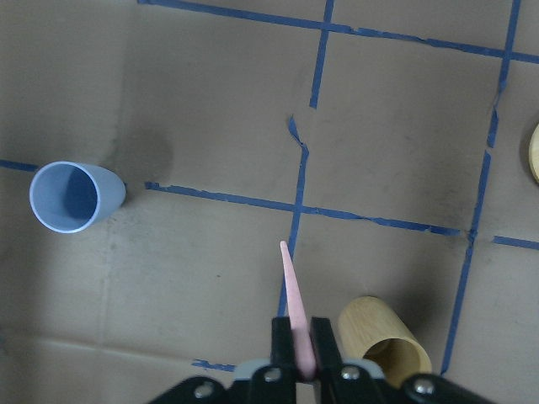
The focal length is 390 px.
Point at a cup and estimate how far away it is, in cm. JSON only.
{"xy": [73, 195], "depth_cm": 49.6}
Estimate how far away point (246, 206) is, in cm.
52.7
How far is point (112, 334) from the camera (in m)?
0.550
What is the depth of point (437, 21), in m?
0.497
